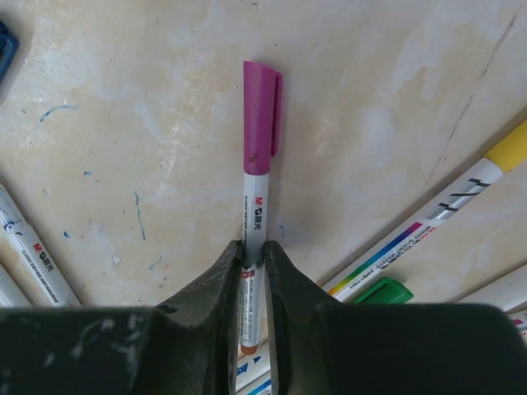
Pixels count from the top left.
1. Report fingertip-to-magenta cap located at (262, 81) range.
A: 4 cm
B: 7 cm
B
